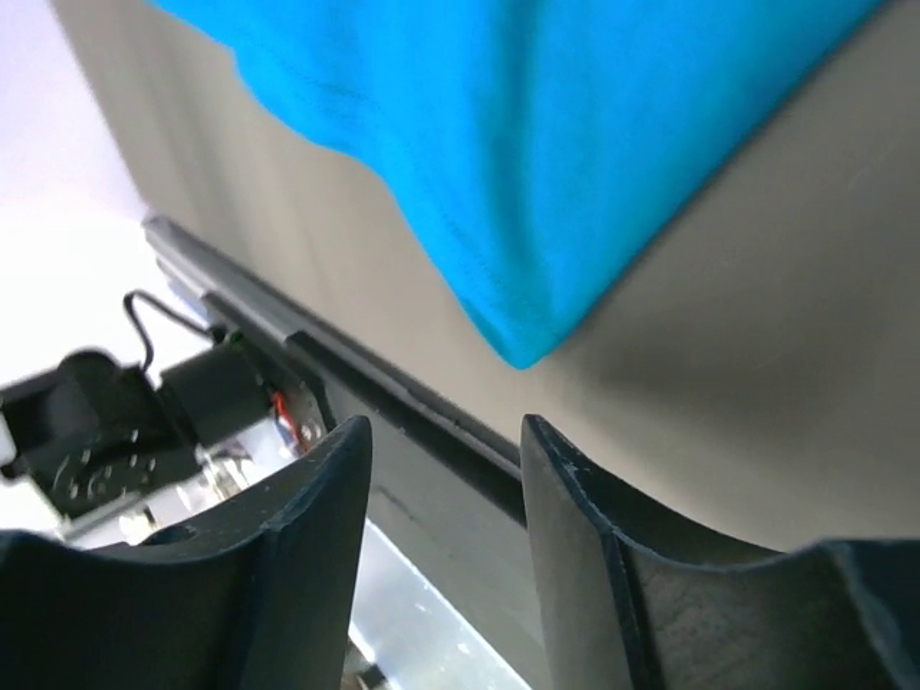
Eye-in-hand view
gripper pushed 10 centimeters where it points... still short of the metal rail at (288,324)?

yes

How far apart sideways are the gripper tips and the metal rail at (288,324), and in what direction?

left by 10.2 centimeters

